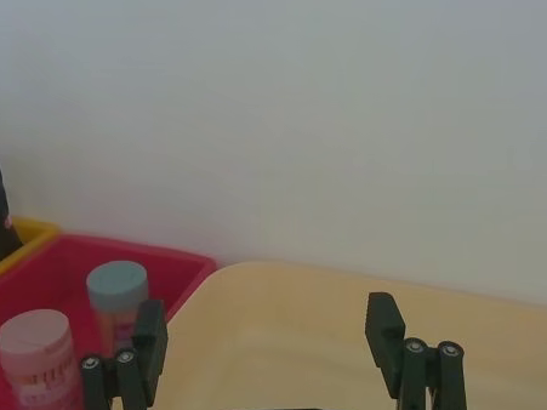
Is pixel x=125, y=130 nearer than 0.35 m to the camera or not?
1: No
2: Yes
1
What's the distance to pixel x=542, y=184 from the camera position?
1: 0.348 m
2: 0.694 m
1
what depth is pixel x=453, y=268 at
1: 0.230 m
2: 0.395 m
2
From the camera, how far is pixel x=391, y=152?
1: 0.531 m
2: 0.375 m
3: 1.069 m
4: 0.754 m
2
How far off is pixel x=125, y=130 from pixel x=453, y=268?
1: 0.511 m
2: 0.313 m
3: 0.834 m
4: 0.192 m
2
